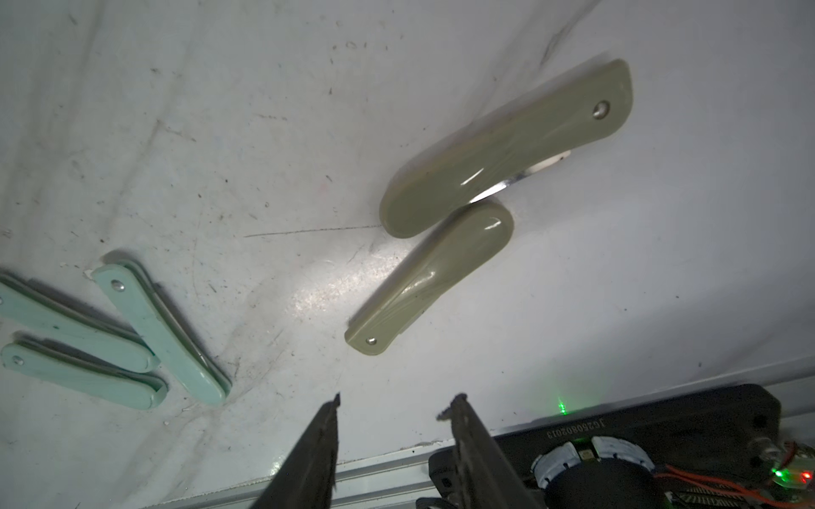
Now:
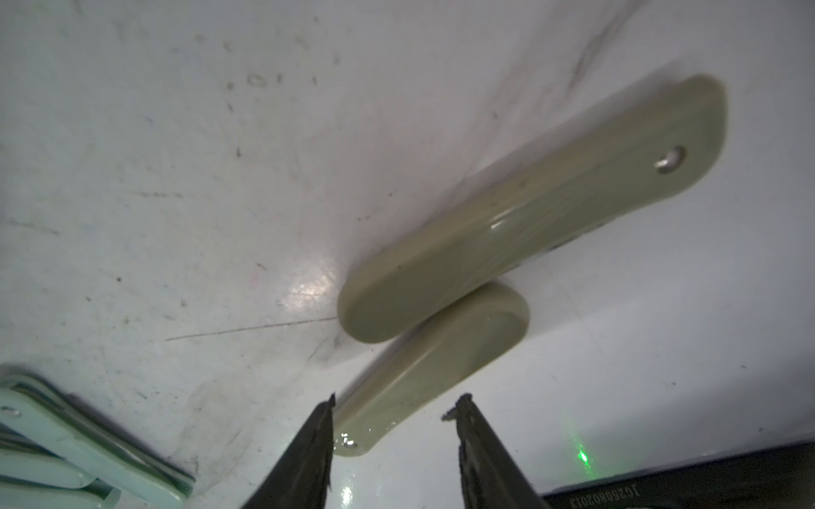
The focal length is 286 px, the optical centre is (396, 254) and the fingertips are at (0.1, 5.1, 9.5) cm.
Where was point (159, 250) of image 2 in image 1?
[261, 160]
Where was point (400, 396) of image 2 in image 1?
[415, 290]
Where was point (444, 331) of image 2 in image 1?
[452, 233]
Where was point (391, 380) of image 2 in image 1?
[409, 277]
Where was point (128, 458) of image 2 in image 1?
[190, 348]
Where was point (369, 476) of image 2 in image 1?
[379, 390]
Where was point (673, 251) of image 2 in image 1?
[614, 187]
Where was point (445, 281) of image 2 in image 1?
[456, 188]
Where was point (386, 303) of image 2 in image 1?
[415, 203]
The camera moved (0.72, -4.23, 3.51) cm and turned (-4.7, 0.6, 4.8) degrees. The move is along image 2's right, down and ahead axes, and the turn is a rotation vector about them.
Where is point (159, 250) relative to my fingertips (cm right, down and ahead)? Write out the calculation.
In image 1: (261, 160)
Lens distortion: small
With the camera's turn undone = (261, 160) rotated by (4.7, -0.6, -4.8) degrees = (245, 145)
Shift in y = 145 - 250 = -105 px
Pixels from centre = 145 - 254 = -109 px
Depth = (focal length * move down - pixels from centre * move ahead) / shift = (286 * (-4.23) - (-109) * 3.51) / (-105) = (-1209.78 - (-382.59)) / (-105) = -827.19 / (-105) = 7.9 cm
Right of the camera = (x - centre x) * depth / focal length = (159 - 396) * 7.9 / 286 = -6.5 cm
Down from the camera = (y - centre y) * depth / focal length = (250 - 254) * 7.9 / 286 = -0.1 cm
From the fingertips = (right, down, depth) - fingertips = (-6.5, -0.1, 7.9) - (0.1, 5.1, 9.5) = (-6.6, -5.2, -1.6) cm
Would the fingertips close on that exact spot? no
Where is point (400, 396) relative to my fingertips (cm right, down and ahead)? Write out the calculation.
In image 1: (415, 290)
Lens distortion: small
With the camera's turn undone = (415, 290) rotated by (4.7, -0.6, -4.8) degrees = (414, 265)
Shift in y = 265 - 396 = -131 px
Pixels from centre = 265 - 254 = 11 px
Depth = (focal length * move down - pixels from centre * move ahead) / shift = (286 * (-4.23) - 11 * 3.51) / (-131) = (-1209.78 - 38.61) / (-131) = -1248.39 / (-131) = 9.5 cm
Right of the camera ~ 0.1 cm
Down from the camera ~ 4.4 cm
From the fingertips = (right, down, depth) - fingertips = (0.1, 4.4, 9.5) - (0.1, 5.1, 9.5) = (0.0, -0.7, 0.0) cm
Would the fingertips close on that exact spot? yes
